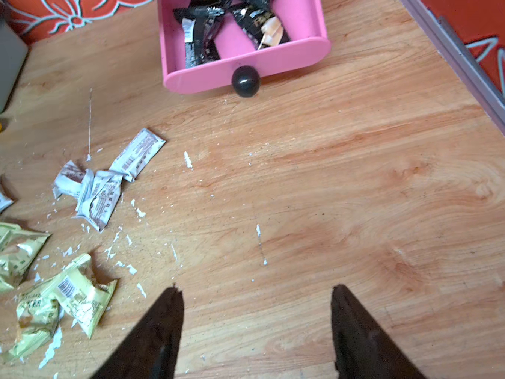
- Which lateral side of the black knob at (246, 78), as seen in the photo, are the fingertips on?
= right
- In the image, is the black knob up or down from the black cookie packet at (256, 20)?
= down
